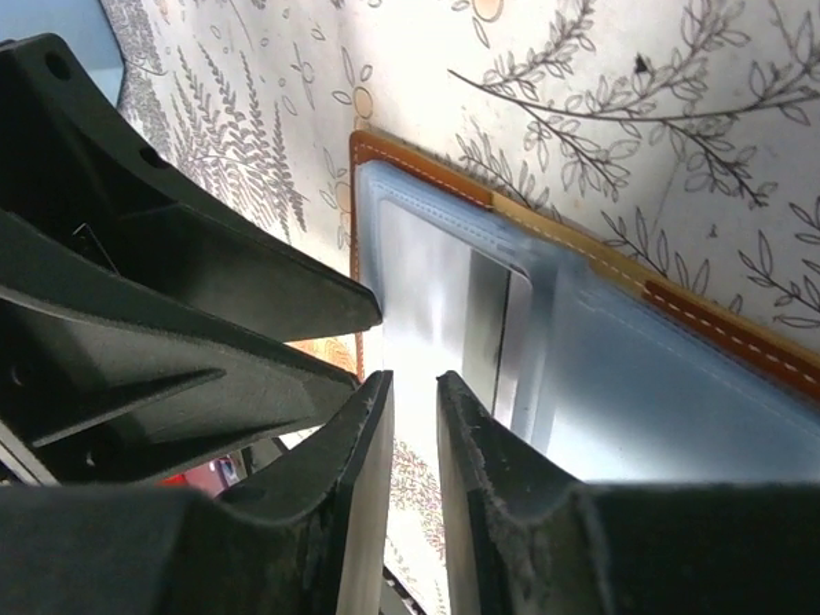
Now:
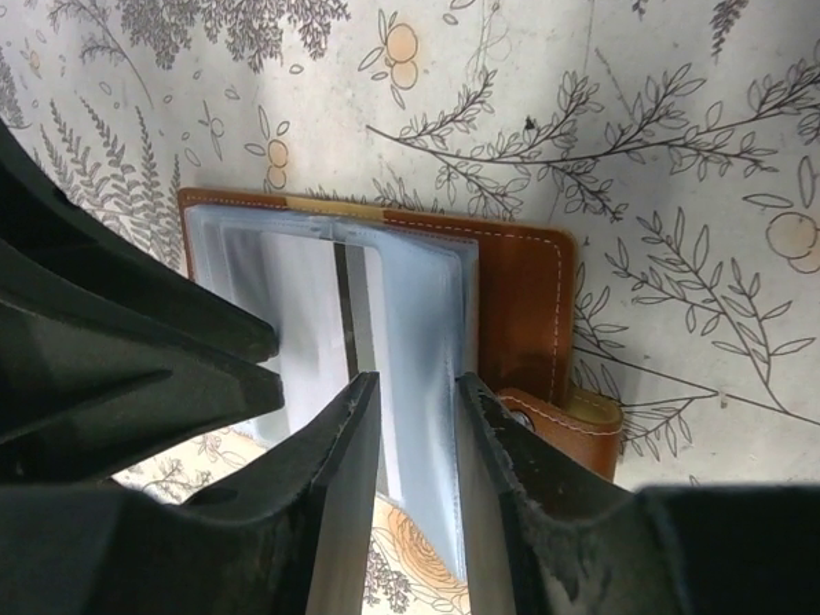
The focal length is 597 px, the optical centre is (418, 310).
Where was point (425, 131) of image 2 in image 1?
[512, 76]
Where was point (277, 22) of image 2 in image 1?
out of view
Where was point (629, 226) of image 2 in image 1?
[777, 215]
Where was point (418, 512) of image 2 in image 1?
hidden
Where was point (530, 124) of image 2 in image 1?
[641, 65]
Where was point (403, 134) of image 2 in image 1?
[487, 79]
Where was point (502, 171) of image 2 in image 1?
[605, 130]
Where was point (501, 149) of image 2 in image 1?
[603, 100]
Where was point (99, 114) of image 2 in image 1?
[213, 60]
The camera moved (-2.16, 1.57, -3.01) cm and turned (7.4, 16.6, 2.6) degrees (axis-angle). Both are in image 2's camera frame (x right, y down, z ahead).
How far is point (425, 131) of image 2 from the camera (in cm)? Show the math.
Same point in image 1: (512, 76)
Lens distortion: small
Corrected for the turn = (512, 76) rotated by (-7.4, -16.6, -2.6) degrees = (329, 162)
Shift in x = 329 - 425 = -96 px
Pixels from centre = 329 - 418 = -89 px
Depth = (focal length × move right - pixels from centre × move ahead) / shift = (597 × (-2.16) - (-89) × (-3.01)) / (-96) = (-1289.52 - 267.89) / (-96) = -1557.41 / (-96) = 16.2 cm
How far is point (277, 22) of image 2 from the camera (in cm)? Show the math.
Same point in image 1: out of view, so can't triangulate
Estimated depth ≈ 18.1 cm
